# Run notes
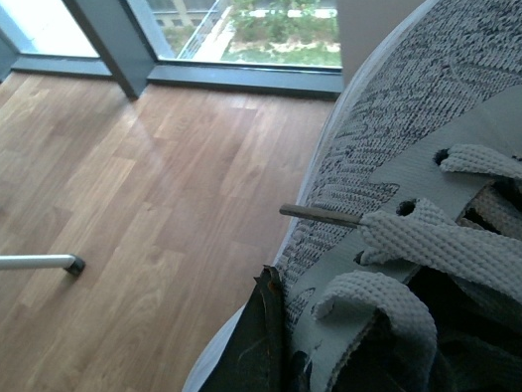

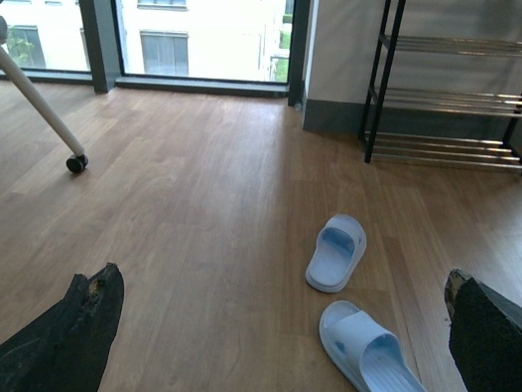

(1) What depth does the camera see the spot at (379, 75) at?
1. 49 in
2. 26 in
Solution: 1.
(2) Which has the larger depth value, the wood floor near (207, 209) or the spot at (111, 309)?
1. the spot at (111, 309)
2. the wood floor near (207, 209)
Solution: 2.
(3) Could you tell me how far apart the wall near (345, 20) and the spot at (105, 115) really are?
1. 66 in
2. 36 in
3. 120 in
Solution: 2.
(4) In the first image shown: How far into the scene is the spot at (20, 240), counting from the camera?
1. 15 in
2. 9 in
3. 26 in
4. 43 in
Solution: 4.
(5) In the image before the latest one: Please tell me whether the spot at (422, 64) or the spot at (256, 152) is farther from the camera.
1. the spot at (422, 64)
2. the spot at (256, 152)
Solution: 2.
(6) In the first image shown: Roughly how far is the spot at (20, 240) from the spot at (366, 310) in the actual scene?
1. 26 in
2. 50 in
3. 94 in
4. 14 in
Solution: 2.
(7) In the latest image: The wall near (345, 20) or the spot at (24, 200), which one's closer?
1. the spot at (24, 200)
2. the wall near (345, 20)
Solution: 1.
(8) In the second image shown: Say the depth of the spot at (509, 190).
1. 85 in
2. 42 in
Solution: 2.
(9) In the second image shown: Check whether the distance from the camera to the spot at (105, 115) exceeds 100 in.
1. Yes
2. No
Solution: 2.
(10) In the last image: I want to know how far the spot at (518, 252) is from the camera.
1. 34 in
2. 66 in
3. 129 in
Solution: 1.
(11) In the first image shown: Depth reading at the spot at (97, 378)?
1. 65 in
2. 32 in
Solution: 2.
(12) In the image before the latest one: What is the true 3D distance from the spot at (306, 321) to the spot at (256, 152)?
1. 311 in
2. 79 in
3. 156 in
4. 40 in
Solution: 4.
